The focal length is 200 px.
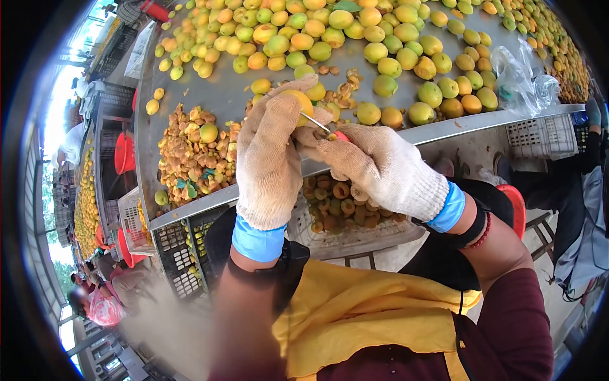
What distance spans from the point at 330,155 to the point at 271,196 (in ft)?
0.213

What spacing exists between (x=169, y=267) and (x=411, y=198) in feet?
3.541

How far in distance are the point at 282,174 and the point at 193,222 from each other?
66.0cm

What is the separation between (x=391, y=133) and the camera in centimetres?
17.9

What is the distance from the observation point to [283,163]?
169 millimetres

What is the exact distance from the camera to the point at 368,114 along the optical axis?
28.8cm

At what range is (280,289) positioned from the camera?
245 mm

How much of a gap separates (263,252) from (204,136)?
1.020 feet

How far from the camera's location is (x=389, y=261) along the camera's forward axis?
2.430 feet

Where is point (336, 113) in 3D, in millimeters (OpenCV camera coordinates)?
(25, -142, 321)

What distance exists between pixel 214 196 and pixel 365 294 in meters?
0.331

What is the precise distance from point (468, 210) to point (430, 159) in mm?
590

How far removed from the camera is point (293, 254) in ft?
0.843

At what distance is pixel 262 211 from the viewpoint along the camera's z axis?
0.183 meters

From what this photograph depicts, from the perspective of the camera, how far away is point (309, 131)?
0.197 meters

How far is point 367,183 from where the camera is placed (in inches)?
6.91

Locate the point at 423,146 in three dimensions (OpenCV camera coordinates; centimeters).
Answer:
(40.2, -18.8, 68.0)

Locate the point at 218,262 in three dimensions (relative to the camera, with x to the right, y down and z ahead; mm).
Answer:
(-173, 114, 281)
